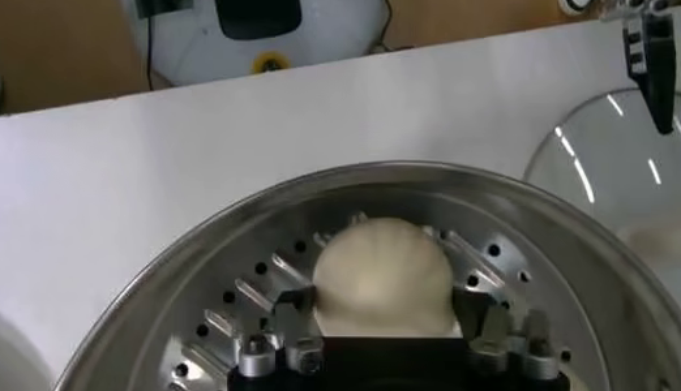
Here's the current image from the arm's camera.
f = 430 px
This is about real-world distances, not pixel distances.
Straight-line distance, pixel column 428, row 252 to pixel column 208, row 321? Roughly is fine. 0.12 meters
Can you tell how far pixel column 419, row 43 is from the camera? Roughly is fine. 1.20 meters
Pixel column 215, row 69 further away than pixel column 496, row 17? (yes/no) no
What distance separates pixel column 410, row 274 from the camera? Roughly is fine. 0.22 meters
